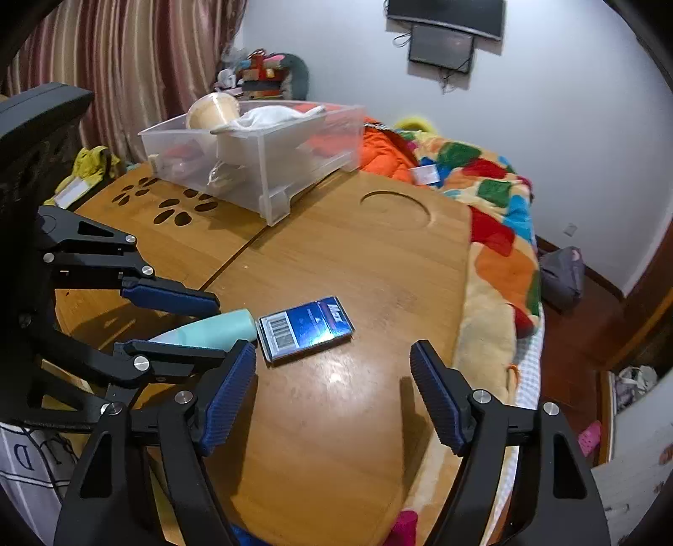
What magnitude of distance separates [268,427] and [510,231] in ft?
2.001

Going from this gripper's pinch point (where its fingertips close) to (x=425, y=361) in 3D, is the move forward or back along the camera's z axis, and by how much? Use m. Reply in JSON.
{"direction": "back", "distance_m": 0.034}

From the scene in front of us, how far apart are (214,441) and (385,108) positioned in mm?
1921

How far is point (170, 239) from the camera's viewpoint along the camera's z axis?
7.57 inches

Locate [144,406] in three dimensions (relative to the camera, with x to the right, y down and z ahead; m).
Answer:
(-0.102, 0.070, 0.102)

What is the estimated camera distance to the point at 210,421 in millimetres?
65

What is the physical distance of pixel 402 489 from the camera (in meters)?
0.088

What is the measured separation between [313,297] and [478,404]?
11.5 cm

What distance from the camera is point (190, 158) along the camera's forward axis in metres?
0.213

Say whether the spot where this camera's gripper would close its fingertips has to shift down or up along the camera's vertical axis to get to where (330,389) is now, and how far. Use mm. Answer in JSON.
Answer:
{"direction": "down", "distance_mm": 19}

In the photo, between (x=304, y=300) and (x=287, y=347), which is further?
(x=304, y=300)

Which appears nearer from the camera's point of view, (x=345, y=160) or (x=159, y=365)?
(x=159, y=365)

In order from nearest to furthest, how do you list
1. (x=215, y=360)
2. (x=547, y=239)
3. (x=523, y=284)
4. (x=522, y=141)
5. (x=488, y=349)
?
(x=215, y=360)
(x=488, y=349)
(x=523, y=284)
(x=522, y=141)
(x=547, y=239)

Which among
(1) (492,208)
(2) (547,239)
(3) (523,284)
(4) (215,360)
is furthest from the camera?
(2) (547,239)

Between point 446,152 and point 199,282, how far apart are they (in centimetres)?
92.7

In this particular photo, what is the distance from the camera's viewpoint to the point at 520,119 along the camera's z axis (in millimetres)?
1050

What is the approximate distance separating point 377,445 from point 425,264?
0.436ft

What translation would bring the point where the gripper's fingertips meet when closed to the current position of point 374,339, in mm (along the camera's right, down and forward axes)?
(23, -2, 13)

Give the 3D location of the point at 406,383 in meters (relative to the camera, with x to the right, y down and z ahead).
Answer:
(0.039, 0.055, 0.125)

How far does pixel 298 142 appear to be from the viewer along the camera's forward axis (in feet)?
0.610

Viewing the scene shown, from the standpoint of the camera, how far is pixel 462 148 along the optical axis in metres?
0.766

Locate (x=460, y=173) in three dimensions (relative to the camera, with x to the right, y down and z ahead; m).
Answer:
(0.400, -0.328, 0.689)

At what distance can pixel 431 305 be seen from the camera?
161 mm

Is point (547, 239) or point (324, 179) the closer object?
point (324, 179)

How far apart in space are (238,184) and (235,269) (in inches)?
3.15

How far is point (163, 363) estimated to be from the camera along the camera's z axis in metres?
0.095

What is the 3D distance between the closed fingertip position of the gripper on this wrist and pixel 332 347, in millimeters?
9
